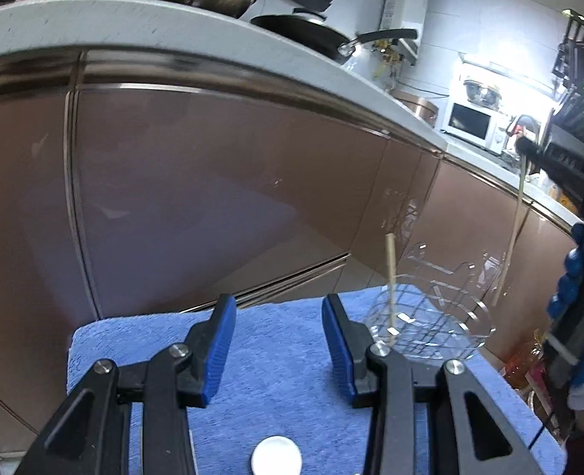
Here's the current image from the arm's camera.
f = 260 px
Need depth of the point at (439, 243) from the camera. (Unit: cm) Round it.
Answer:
102 cm or so.
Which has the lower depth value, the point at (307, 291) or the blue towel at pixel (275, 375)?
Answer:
It's the blue towel at pixel (275, 375).
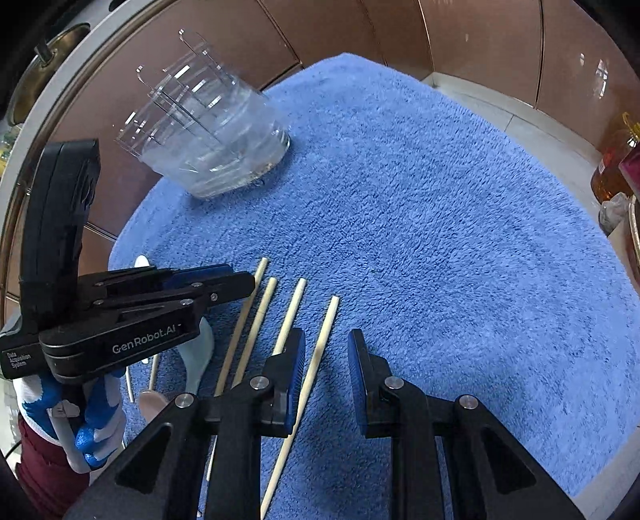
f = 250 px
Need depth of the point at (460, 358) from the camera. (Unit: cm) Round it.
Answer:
11 cm or so.
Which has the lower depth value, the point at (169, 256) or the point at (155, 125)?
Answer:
It's the point at (155, 125).
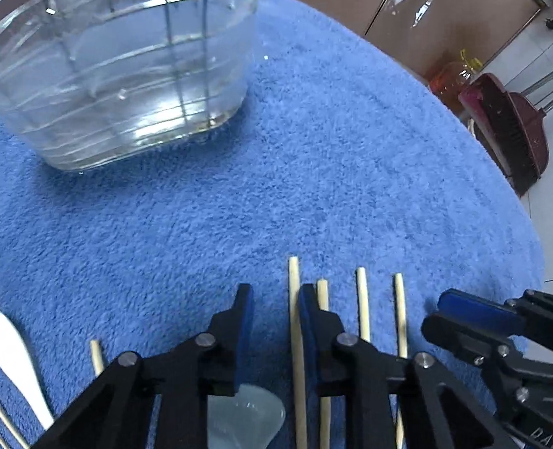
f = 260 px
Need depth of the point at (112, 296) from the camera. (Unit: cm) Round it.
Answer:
12 cm or so.
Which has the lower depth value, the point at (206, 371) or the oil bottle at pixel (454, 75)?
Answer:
It's the point at (206, 371).
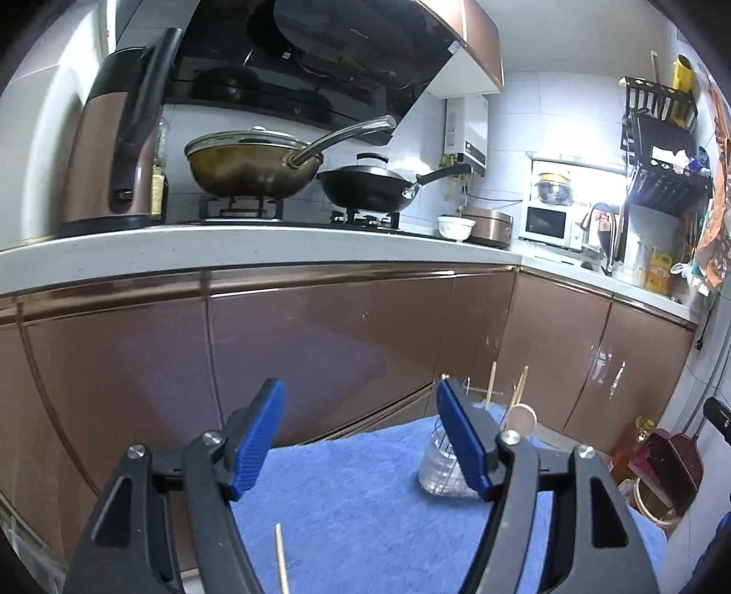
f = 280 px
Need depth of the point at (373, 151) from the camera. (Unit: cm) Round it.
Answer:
107 cm or so.
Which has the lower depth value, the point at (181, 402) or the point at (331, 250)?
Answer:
It's the point at (181, 402).
